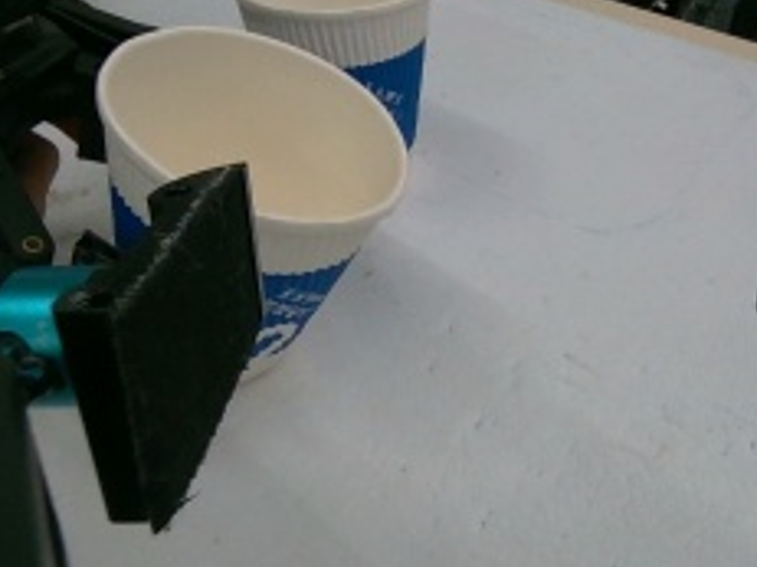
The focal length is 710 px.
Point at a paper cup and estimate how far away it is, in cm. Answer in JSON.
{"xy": [217, 96], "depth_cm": 20.1}
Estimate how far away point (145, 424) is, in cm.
7.5
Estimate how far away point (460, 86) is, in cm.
39.7
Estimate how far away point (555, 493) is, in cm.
21.1
